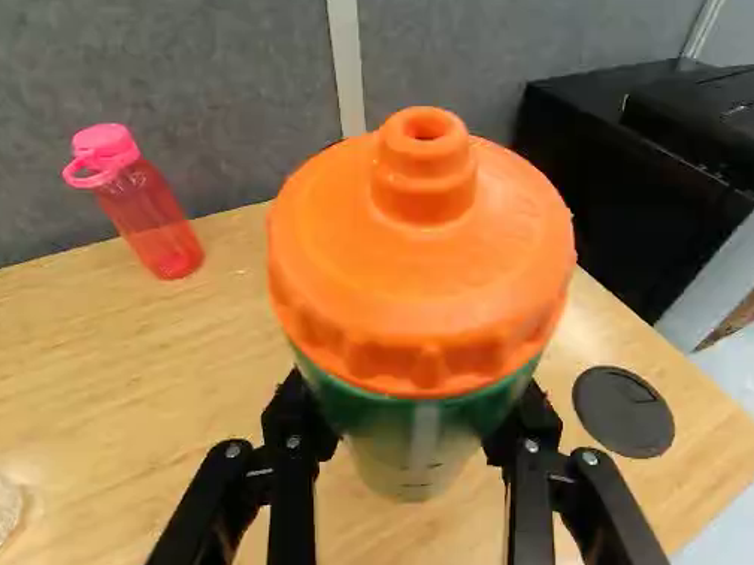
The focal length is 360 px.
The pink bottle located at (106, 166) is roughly 70 mm across.
